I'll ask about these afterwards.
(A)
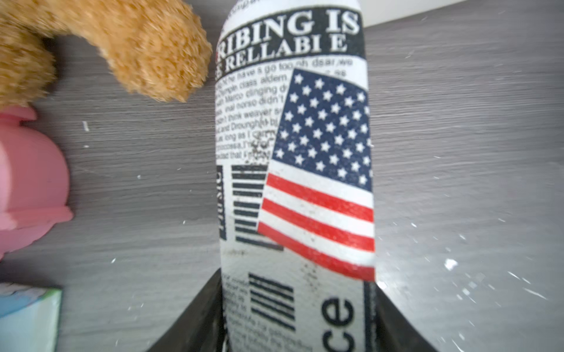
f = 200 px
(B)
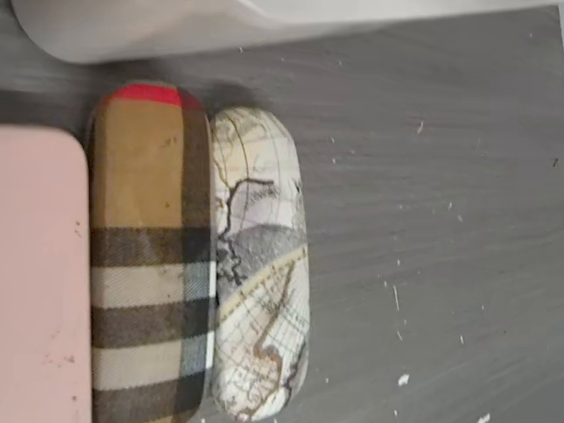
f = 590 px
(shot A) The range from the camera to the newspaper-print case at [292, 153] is 5.9 cm.
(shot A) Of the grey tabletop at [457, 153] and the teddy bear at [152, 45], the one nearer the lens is the teddy bear.
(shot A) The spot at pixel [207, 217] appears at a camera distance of 18.2 cm.
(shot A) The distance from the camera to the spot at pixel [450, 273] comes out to 19.1 cm.
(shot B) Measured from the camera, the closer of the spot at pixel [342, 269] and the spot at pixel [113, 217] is the spot at pixel [113, 217].
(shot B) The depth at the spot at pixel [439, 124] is 51.9 cm.
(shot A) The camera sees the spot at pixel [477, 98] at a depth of 20.6 cm.
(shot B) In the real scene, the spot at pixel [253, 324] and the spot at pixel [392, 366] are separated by 16.6 cm, point to point.
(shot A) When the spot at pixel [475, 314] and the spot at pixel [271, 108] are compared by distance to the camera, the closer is the spot at pixel [271, 108].
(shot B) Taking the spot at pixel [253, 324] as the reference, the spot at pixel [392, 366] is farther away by 12.3 cm.
